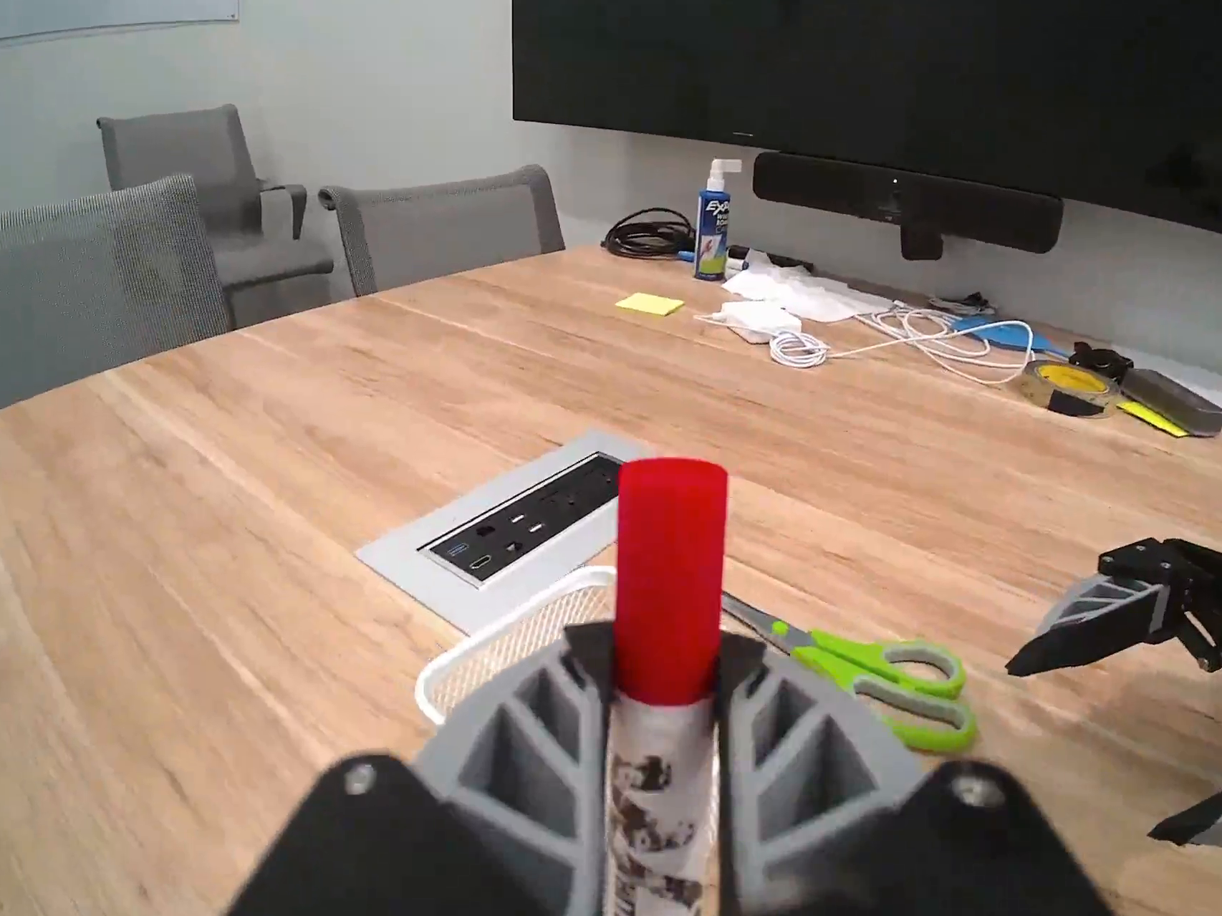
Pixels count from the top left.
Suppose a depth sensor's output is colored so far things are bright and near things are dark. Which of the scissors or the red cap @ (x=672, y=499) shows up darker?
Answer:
the red cap
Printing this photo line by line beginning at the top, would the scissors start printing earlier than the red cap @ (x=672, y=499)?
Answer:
no
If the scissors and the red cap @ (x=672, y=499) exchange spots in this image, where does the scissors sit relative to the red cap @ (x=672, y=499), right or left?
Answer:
left
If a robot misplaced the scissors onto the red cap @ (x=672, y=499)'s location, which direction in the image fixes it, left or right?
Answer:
right
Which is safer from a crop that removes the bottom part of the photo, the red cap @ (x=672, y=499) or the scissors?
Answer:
the red cap
